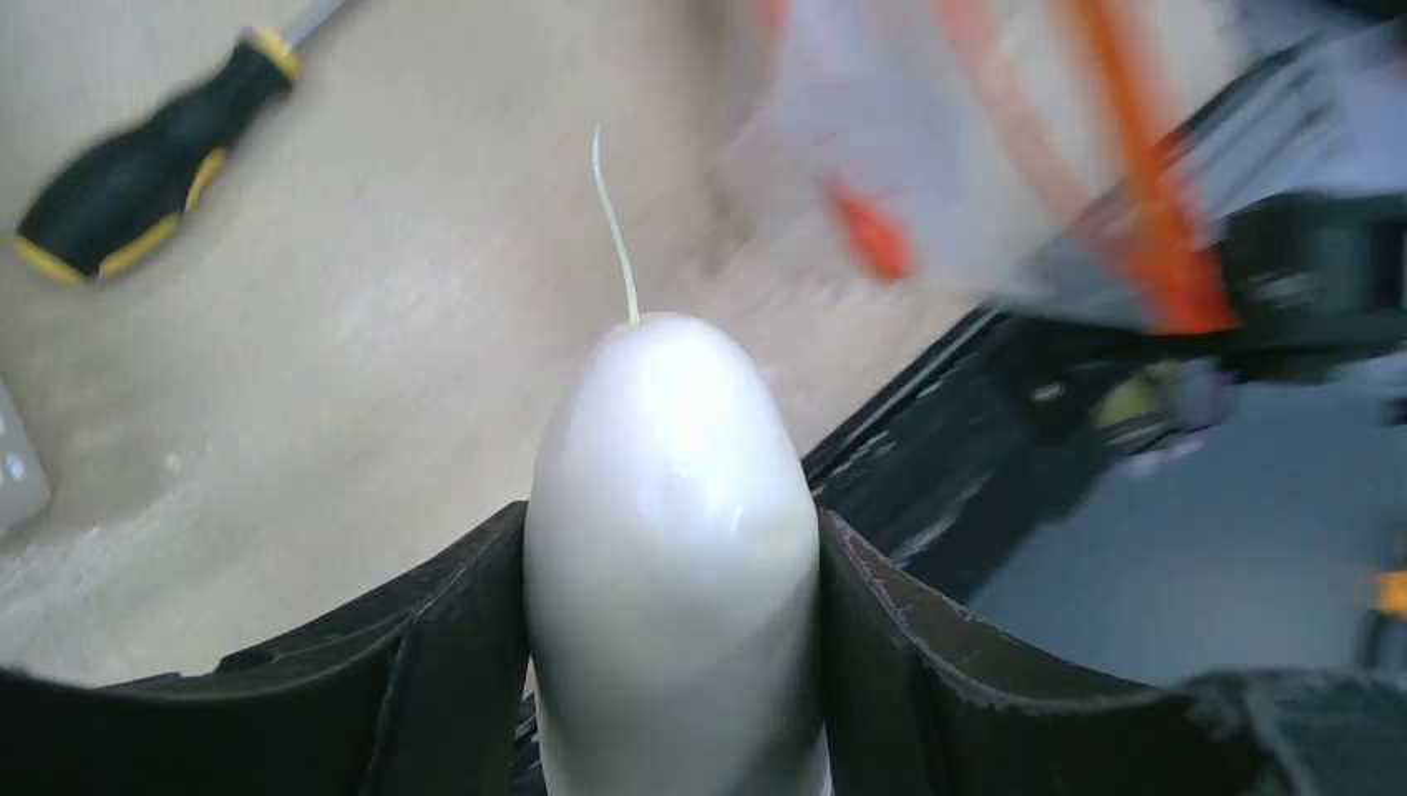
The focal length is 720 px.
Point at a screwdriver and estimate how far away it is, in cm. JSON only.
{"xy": [110, 208], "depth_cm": 21.8}
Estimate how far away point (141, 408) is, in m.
0.245
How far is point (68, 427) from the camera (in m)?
0.237
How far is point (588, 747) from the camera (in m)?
0.112
